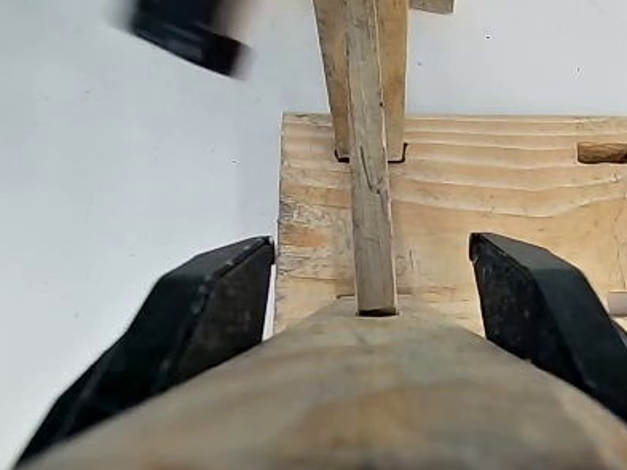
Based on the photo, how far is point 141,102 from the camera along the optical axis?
0.303m

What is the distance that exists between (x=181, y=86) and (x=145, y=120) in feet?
0.097

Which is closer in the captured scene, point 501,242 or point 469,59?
point 501,242

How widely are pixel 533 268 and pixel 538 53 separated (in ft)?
0.929

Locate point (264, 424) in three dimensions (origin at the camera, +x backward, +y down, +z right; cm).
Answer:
(-6.2, 2.4, -0.6)

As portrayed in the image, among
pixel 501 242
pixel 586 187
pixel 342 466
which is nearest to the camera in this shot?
pixel 342 466

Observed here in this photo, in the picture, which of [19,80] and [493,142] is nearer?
[493,142]

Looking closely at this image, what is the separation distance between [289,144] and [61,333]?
0.158 m

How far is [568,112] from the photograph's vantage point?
29.0cm

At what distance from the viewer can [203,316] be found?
0.074m

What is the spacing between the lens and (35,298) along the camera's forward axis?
270 mm

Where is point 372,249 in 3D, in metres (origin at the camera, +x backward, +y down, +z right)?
(-0.103, 0.003, 0.013)

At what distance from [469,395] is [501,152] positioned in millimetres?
170

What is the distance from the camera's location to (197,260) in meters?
0.091

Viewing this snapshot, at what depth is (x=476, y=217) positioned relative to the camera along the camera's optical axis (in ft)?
0.649

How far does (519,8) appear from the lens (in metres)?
0.315

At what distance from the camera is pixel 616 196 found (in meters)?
0.201

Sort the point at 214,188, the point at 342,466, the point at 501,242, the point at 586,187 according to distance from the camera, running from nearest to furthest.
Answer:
1. the point at 342,466
2. the point at 501,242
3. the point at 586,187
4. the point at 214,188

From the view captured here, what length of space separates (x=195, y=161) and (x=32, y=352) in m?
0.129

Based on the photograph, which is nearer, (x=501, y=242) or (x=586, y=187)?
(x=501, y=242)

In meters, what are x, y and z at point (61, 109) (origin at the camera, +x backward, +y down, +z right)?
(-0.304, -0.074, -0.147)

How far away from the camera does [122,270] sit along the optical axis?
27.3 cm
